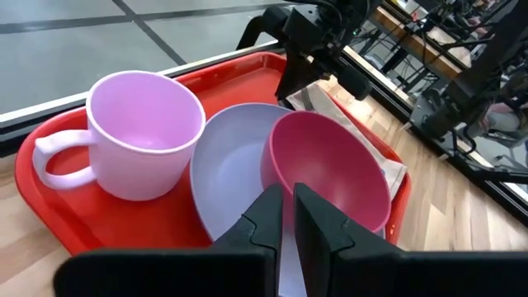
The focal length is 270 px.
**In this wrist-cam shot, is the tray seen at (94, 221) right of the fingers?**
No.

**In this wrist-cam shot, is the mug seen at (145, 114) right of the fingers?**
No.

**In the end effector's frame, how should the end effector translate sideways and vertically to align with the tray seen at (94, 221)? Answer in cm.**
Left: 15.8 cm, then down: 8.0 cm.

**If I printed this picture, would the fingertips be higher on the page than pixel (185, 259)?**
Yes.

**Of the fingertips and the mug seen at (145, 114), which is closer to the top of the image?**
The mug seen at (145, 114).

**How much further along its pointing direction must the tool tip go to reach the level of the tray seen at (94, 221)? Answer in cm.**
Approximately 9.7 cm.

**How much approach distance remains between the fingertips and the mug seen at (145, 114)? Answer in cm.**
Approximately 15.6 cm.

